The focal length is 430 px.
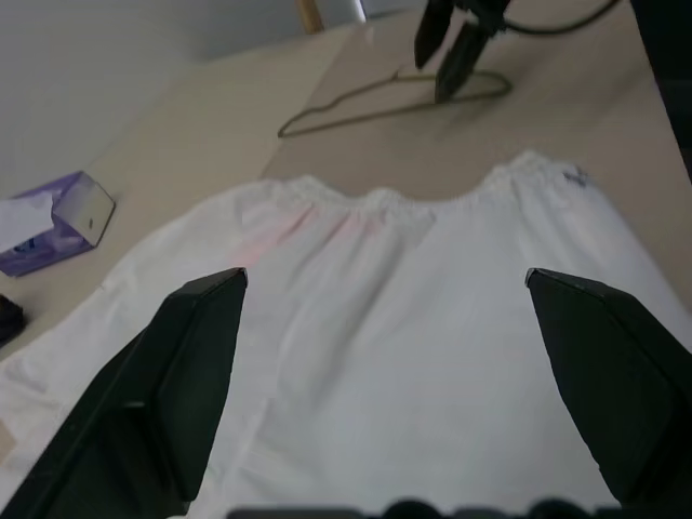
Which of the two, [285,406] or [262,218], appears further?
[262,218]

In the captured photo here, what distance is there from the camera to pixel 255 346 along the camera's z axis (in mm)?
266

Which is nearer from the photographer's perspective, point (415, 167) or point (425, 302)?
point (425, 302)

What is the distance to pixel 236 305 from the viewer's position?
9.5 cm

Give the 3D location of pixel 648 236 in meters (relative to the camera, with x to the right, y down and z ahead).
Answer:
(0.189, -0.016, 0.260)

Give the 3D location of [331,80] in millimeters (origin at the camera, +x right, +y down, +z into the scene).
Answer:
(-18, -256, 599)

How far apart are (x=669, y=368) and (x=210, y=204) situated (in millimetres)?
363

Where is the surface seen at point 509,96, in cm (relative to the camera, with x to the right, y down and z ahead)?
(16.4, -16.3, 41.7)

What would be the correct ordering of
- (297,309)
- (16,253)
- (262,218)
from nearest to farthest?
(297,309) → (262,218) → (16,253)

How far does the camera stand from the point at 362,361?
0.255 metres

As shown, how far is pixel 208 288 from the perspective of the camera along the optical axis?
3.26 inches

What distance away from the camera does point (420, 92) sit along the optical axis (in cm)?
48.7

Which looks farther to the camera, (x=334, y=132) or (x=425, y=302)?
(x=334, y=132)

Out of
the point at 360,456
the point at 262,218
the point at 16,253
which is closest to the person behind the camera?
the point at 360,456

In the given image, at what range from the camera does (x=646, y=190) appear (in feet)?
0.935

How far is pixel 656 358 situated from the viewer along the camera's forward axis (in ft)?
0.208

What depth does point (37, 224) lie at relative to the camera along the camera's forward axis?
457 mm

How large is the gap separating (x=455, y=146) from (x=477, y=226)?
0.421 feet

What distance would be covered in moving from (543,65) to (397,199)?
0.247m

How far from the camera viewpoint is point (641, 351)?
0.065 m

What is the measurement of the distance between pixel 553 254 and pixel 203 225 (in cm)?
28.1

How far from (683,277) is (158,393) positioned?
0.277 meters

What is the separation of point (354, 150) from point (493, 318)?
26.1cm
